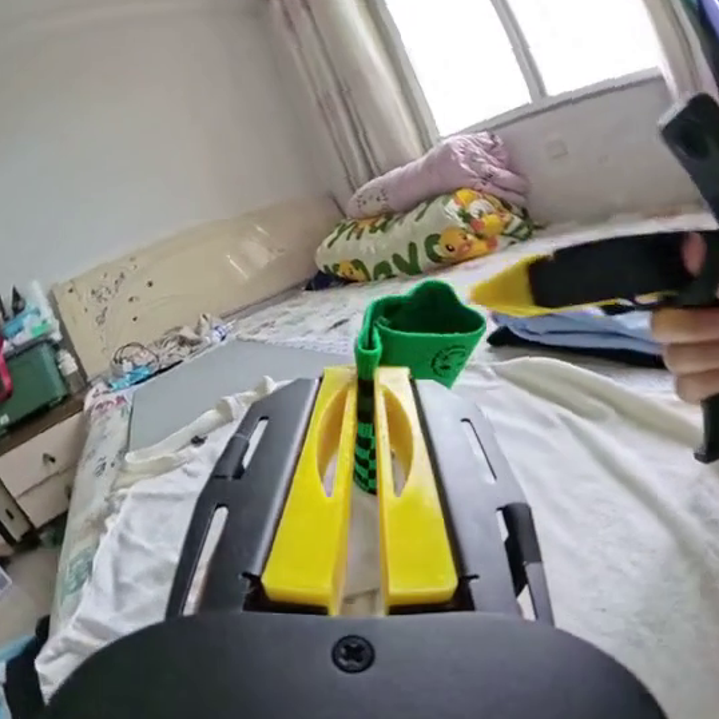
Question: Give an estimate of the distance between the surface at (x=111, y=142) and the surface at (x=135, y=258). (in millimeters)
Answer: 1089 mm

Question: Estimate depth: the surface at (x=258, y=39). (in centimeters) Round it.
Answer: 304 cm

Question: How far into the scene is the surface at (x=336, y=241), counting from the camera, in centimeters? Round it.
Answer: 265 cm

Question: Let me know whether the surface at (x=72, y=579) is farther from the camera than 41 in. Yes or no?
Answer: no

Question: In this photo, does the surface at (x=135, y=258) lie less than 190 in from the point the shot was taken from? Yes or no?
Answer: yes

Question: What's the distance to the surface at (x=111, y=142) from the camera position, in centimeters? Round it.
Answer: 245 cm

